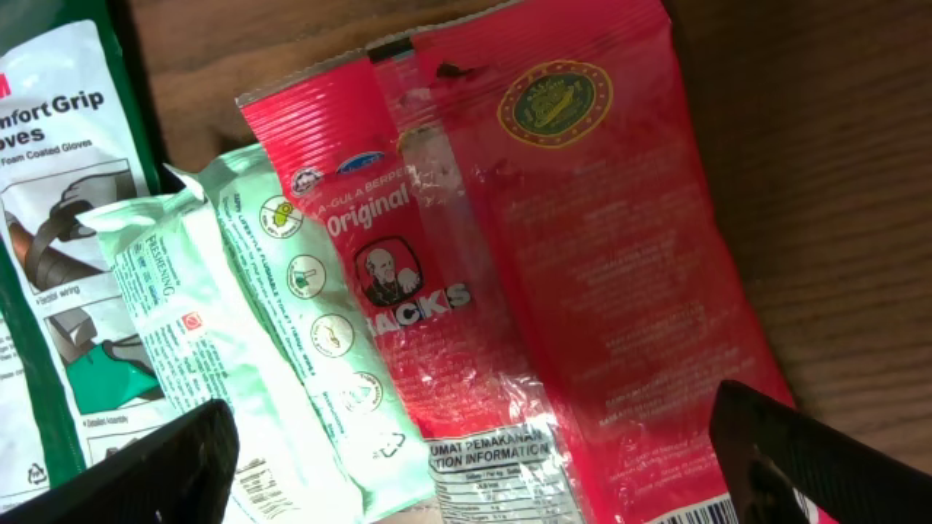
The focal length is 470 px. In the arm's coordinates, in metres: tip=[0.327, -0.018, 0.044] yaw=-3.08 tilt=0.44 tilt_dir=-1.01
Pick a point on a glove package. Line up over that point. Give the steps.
Glove package: at (60, 219)
Where the gripper would land: (484, 392)
Gap right in the image ≈ -0.152 m
Gap up in the image ≈ 0.044 m
Image right, in the arm's axes = (cos(yaw), sin(yaw)) = (cos(-3.08), sin(-3.08)) = (-0.998, -0.062)
Image up, in the arm's axes = (-sin(yaw), cos(yaw)) = (0.062, -0.998)
Move = gap right × image right + gap up × image up = -0.152 × (-0.998, -0.062) + 0.044 × (0.062, -0.998) = (0.154, -0.034) m
Target = tip + move = (0.327, -0.018) + (0.154, -0.034) = (0.481, -0.052) m
Length of the move = √(0.154² + (-0.034)²) = 0.158 m
Already lined up (within 0.02 m)? 0.158 ≥ 0.02, so no
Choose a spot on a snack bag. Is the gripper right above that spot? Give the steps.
Snack bag: at (584, 232)
Where the gripper would land: (484, 392)
Gap right in the image ≈ 0.025 m
Gap up in the image ≈ 0.042 m
Image right, in the arm's axes = (cos(yaw), sin(yaw)) = (cos(-3.08), sin(-3.08)) = (-0.998, -0.062)
Image up, in the arm's axes = (-sin(yaw), cos(yaw)) = (0.062, -0.998)
Move = gap right × image right + gap up × image up = 0.025 × (-0.998, -0.062) + 0.042 × (0.062, -0.998) = (-0.022, -0.043) m
Target = tip + move = (0.327, -0.018) + (-0.022, -0.043) = (0.305, -0.061) m
Length of the move = √((-0.022)² + (-0.043)²) = 0.048 m
Lined up (within 0.02 m)? 0.048 ≥ 0.02, so no
